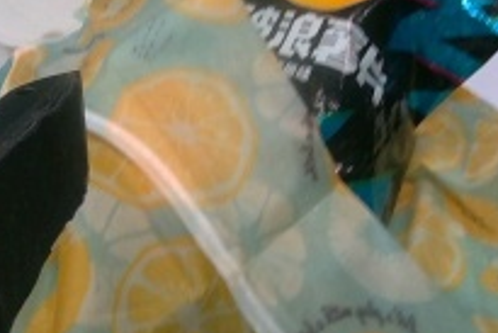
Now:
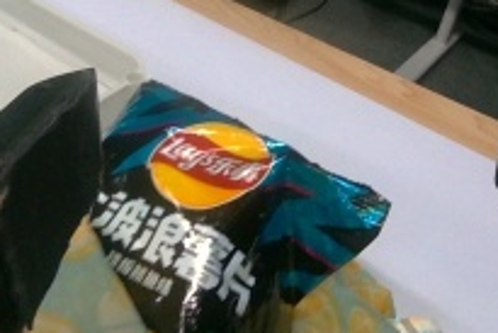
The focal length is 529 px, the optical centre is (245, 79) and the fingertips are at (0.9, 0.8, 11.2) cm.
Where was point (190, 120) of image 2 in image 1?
out of view
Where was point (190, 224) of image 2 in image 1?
[323, 21]
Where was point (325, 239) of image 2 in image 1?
[450, 51]
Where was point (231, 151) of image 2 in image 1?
out of view
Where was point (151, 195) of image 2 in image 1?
[281, 2]
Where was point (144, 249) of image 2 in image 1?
[279, 46]
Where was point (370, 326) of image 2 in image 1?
out of view
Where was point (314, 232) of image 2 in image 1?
[439, 45]
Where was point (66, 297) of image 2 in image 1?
[223, 59]
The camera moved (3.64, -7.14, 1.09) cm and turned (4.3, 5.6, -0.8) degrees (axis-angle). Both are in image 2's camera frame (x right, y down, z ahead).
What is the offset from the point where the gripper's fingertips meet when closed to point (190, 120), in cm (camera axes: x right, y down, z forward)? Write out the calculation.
Same point in image 1: out of view, so can't triangulate
Estimated depth ≈ 28.5 cm
Right of the camera = (x - centre x) * depth / focal length = (190 - 245) * 28.5 / 529 = -3.0 cm
Down from the camera = (y - centre y) * depth / focal length = (120 - 79) * 28.5 / 529 = 2.2 cm
From the fingertips = (right, down, depth) - fingertips = (-3.0, 2.2, 28.5) - (0.9, 0.8, 11.2) = (-3.9, 1.4, 17.3) cm
Would the fingertips close on that exact spot? no
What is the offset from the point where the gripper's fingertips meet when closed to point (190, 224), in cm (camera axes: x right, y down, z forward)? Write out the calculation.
Same point in image 1: (323, 21)
Lens distortion: small
Corrected for the turn = (323, 21) rotated by (-4.3, -5.6, 0.8) degrees = (271, 62)
Parallax in y = 62 - 224 = -162 px
Pixels from centre = 62 - 79 = -17 px
Depth = (focal length * move down - pixels from centre * move ahead) / parallax = (529 * (-7.14) - (-17) * 1.09) / (-162) = (-3777.06 - (-18.53)) / (-162) = -3758.53 / (-162) = 23.2 cm
Right of the camera = (x - centre x) * depth / focal length = (190 - 245) * 23.2 / 529 = -2.4 cm
Down from the camera = (y - centre y) * depth / focal length = (224 - 79) * 23.2 / 529 = 6.4 cm
From the fingertips = (right, down, depth) - fingertips = (-2.4, 6.4, 23.2) - (0.9, 0.8, 11.2) = (-3.3, 5.6, 12.0) cm
Would the fingertips close on that exact spot? no
